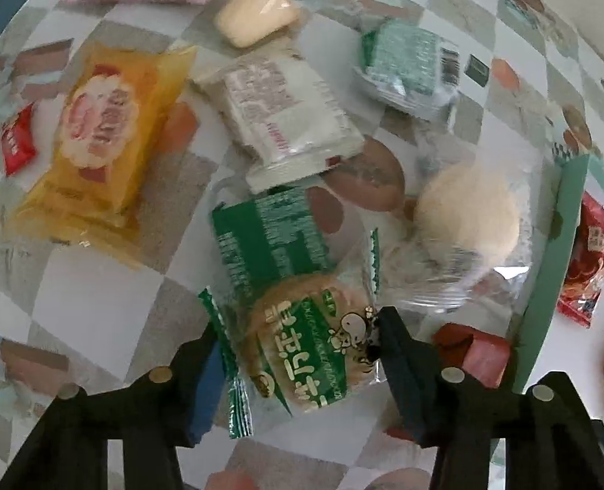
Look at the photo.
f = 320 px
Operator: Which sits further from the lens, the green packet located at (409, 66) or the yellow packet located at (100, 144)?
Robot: The green packet.
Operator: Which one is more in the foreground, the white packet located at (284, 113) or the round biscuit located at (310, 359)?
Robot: The round biscuit.
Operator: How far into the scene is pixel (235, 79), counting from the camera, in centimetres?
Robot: Roughly 13.7 cm.
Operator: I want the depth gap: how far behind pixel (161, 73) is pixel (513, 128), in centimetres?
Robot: Roughly 6.6 cm.
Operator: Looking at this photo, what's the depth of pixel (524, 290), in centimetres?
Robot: Roughly 17.5 cm.
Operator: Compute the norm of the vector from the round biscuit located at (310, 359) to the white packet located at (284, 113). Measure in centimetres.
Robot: Roughly 10.6 cm.
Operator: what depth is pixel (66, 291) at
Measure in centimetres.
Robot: Roughly 13.3 cm.
